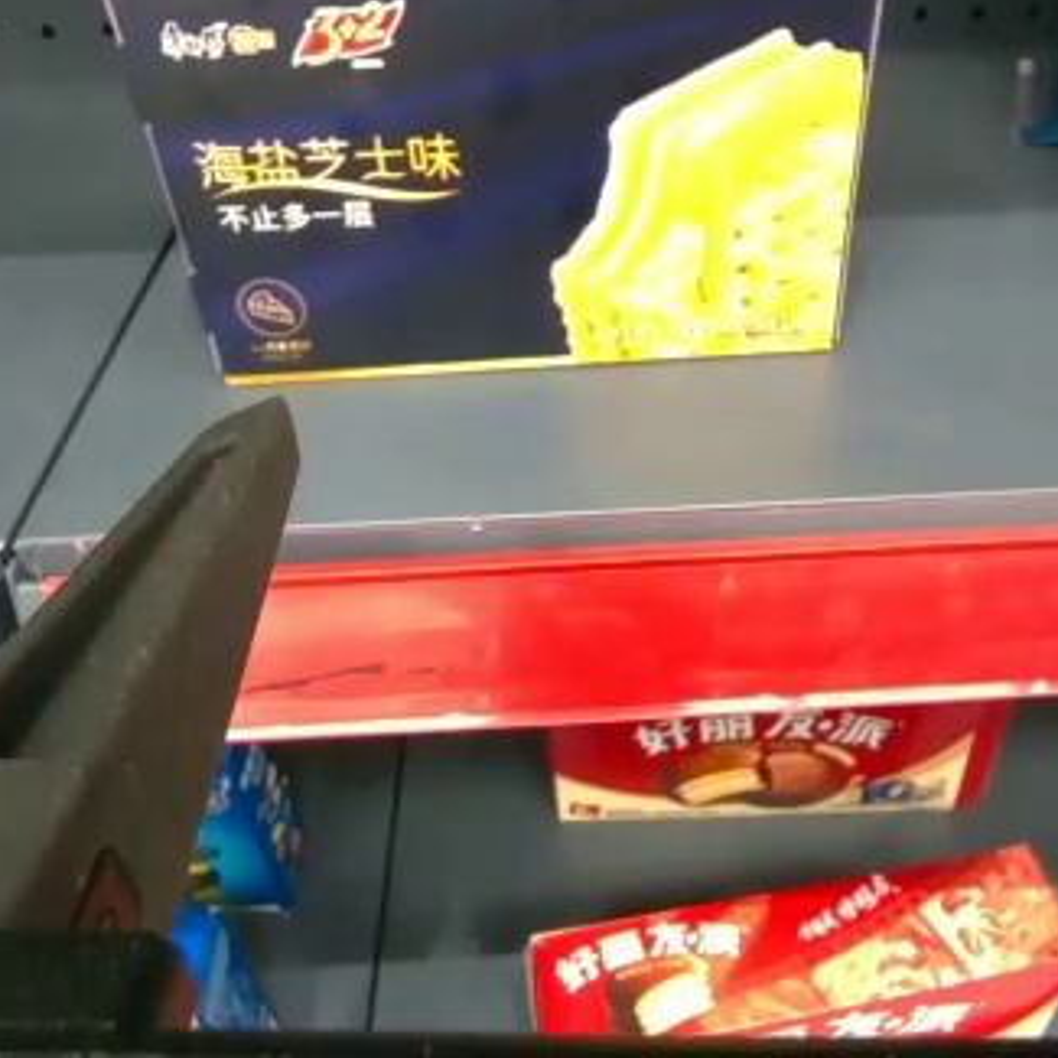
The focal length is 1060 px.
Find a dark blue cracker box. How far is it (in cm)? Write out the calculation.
Pixel: (496, 128)
Opposite edges: (154, 151), (863, 111)
Span in the image = √((863 - 154)² + (151 - 111)²) = 710 px
True span ≈ 16.9 cm
Depth = focal length × true span / span in the image = 1060 × 16.9 / 710 = 25.2 cm
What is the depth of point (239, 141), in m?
0.249
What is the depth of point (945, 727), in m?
0.591
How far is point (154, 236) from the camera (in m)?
0.339
